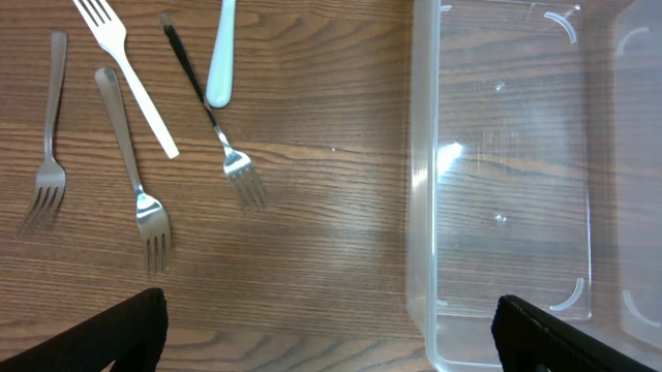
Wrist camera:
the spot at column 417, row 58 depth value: 30.8 cm
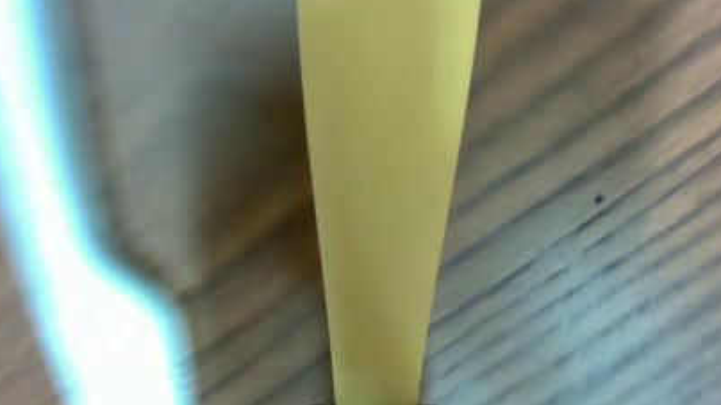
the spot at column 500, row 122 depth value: 10.5 cm
